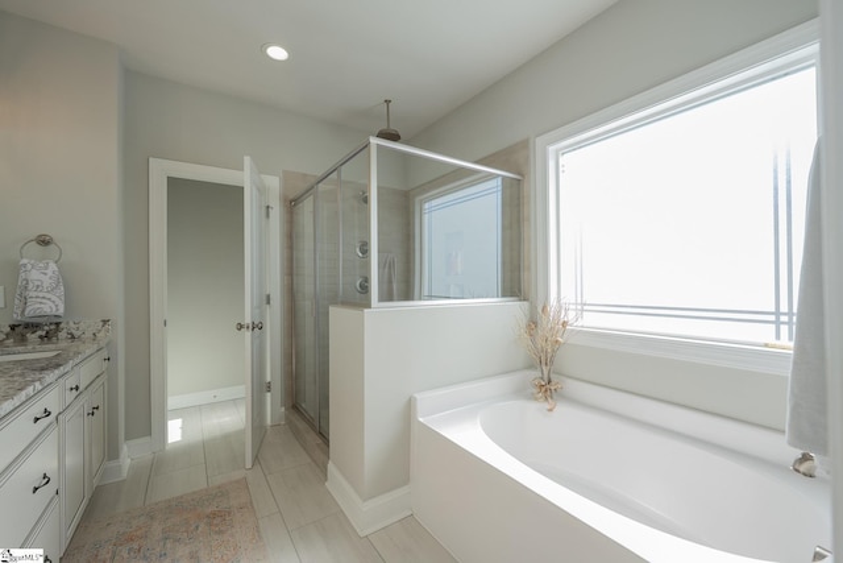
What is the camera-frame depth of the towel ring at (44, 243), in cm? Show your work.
Opposite edges: (20, 247), (62, 252)
True size parallel to the image plane ~ 23.9 cm
Size in pixels = sqrt((62 - 20)**2 + (252 - 247)**2) = 42 px
Focal length ~ 340 px
Depth = focal length * true size / size in pixels = 340 * 23.9 / 42 = 193.5 cm
